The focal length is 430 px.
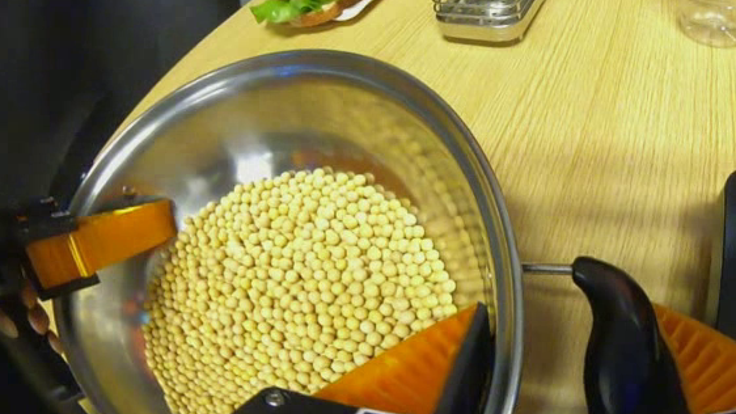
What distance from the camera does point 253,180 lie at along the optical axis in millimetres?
256

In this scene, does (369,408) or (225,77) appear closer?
(369,408)

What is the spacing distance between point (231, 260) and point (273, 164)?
0.218 ft

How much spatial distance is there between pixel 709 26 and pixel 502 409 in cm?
31.8

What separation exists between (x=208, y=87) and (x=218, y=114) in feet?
0.060

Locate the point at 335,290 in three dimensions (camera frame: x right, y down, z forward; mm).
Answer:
(-17, 43, 201)

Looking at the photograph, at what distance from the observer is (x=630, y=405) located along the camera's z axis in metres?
0.084

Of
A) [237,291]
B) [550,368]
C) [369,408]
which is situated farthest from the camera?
[237,291]

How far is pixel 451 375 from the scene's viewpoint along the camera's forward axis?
0.101 m

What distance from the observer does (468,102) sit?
0.266 m

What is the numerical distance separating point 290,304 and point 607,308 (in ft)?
0.481

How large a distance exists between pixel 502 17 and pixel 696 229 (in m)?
0.220

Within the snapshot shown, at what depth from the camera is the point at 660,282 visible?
15.6cm

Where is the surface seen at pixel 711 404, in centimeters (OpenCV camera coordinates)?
(6.5, 5.2, 6.1)

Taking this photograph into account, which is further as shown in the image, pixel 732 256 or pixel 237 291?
pixel 237 291

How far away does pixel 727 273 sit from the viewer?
11.6cm

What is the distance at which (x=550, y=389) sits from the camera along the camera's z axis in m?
0.157

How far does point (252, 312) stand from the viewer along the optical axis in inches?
8.44

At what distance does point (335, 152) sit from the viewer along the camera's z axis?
0.226m

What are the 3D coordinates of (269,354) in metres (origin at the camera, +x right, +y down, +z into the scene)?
(-0.055, 0.079, 0.197)

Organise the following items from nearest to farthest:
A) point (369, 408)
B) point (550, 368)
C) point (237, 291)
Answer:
point (369, 408) → point (550, 368) → point (237, 291)

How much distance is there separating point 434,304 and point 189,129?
0.178 metres
